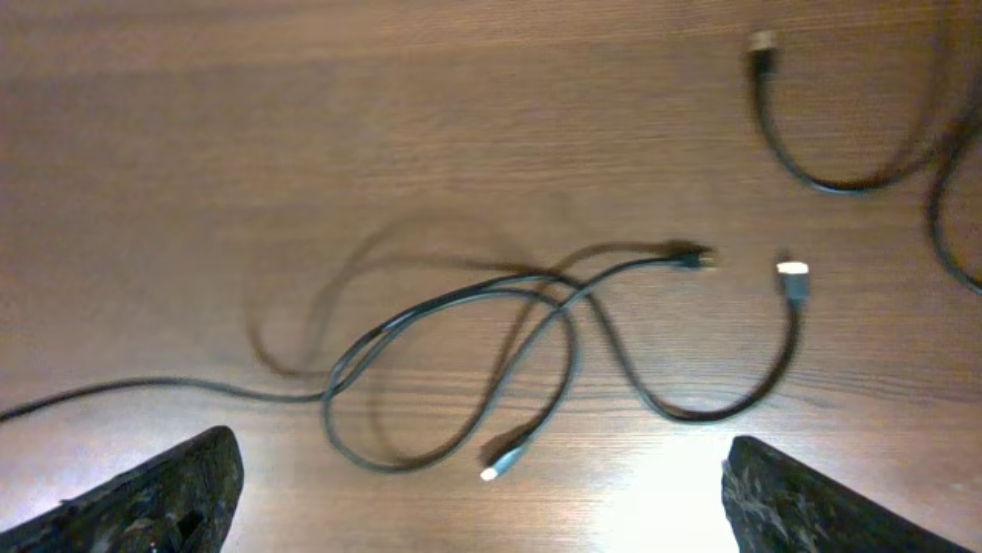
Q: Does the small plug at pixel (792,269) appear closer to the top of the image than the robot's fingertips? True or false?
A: true
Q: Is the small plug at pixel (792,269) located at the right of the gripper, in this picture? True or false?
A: true
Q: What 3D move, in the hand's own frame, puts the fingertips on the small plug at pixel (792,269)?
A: right: 22.4 centimeters, down: 7.7 centimeters, forward: 26.3 centimeters
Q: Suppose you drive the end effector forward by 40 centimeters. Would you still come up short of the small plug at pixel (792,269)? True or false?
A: false
